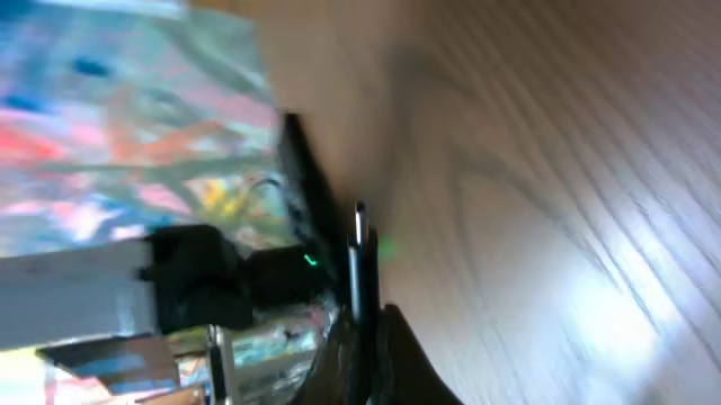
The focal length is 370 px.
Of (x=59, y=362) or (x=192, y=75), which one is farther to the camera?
(x=192, y=75)

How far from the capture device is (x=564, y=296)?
6.20 inches

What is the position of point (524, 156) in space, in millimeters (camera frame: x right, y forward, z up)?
(78, 170, 20)

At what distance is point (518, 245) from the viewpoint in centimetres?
17.7

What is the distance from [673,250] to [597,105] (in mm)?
58

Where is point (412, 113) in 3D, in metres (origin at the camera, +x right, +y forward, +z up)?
(0.037, 0.243, 0.058)

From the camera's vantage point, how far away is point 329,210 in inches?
14.81

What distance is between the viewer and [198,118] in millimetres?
877

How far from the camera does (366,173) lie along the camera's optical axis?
1.004 ft

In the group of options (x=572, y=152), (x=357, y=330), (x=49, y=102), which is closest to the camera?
(x=357, y=330)

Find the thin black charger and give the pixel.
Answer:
(357,236)

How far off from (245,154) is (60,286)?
81.5 centimetres

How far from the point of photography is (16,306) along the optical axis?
0.234 metres

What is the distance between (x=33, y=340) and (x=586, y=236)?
31.5cm

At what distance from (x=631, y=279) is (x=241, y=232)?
1332mm

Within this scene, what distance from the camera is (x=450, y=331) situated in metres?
0.228

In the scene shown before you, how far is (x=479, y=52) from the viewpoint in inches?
7.41

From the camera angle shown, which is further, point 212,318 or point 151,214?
point 151,214
